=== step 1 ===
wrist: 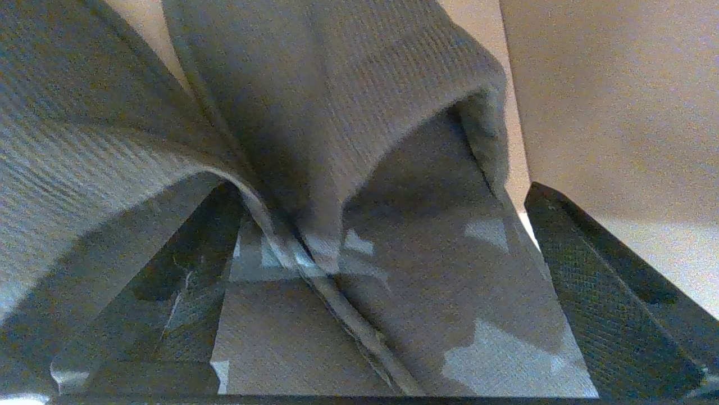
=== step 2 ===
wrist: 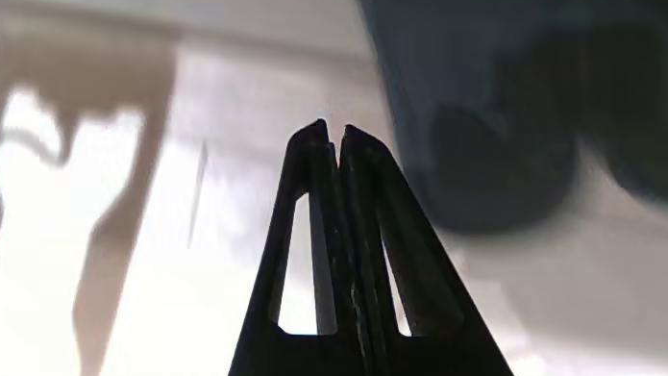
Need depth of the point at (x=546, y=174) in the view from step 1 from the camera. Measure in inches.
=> approx. 8.2 inches
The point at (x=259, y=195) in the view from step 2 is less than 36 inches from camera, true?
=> yes
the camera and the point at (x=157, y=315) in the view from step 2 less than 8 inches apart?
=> no
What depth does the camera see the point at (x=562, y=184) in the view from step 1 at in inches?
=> approx. 7.8 inches
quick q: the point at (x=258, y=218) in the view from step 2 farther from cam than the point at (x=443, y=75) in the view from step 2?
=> yes
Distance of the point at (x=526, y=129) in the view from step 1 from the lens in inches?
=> approx. 8.3 inches
